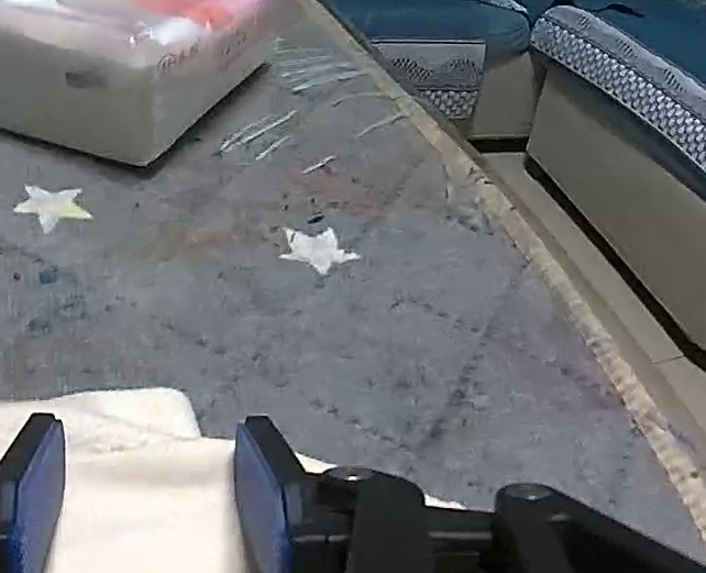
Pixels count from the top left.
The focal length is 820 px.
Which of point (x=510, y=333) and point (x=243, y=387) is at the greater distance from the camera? Point (x=510, y=333).
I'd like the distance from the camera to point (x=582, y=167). 150.5 cm.
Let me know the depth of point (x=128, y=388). 20.1 cm.
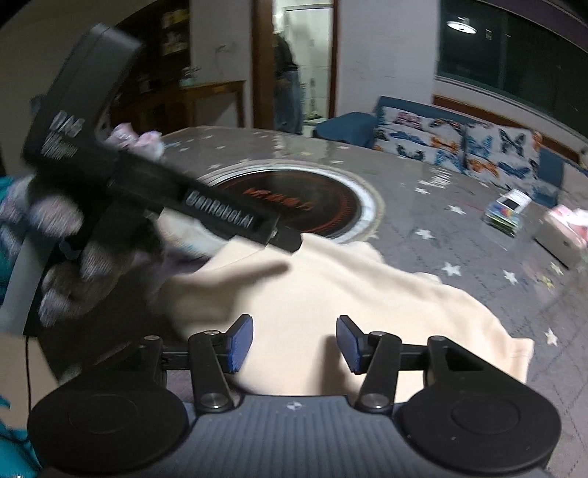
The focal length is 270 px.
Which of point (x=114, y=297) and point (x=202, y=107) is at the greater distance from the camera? Point (x=202, y=107).
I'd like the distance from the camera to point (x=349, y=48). 167.0 cm.
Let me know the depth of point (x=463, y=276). 25.3 cm.
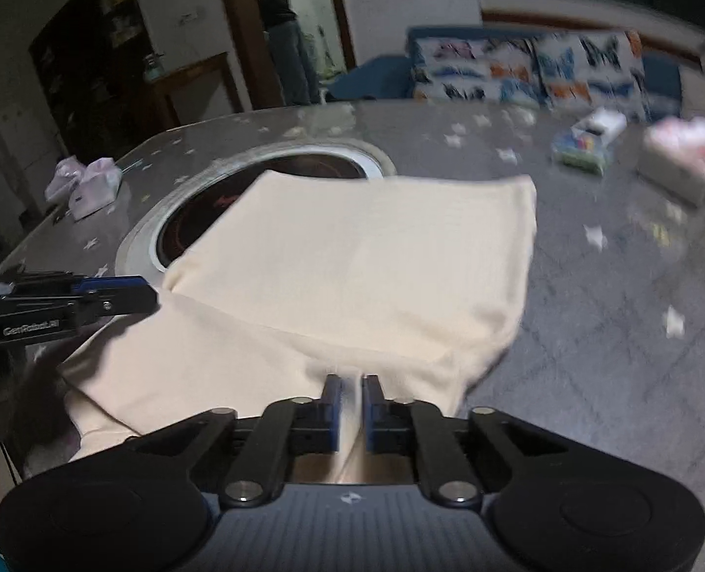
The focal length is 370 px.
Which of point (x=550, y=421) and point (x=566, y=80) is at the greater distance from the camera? Point (x=566, y=80).
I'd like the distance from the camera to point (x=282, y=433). 7.8 cm.
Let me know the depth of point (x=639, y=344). 16.6 cm.
